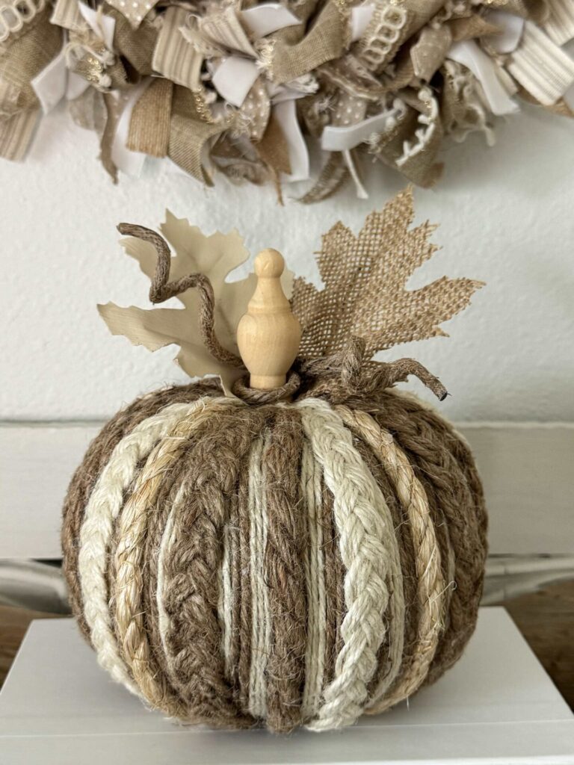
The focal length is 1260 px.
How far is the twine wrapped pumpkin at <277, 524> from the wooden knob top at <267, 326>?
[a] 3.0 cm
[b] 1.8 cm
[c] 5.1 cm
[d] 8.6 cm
[d] 8.6 cm
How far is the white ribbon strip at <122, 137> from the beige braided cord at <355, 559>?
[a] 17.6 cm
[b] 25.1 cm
[b] 25.1 cm
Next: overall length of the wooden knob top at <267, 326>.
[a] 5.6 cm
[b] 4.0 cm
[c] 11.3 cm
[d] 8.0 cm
[a] 5.6 cm
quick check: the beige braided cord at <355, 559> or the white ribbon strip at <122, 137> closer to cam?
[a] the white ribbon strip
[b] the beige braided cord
[b] the beige braided cord
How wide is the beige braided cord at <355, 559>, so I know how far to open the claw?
1.8 cm
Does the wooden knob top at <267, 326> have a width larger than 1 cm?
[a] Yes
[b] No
[a] Yes
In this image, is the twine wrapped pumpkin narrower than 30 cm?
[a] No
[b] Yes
[b] Yes
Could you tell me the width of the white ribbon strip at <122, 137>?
1.8 cm
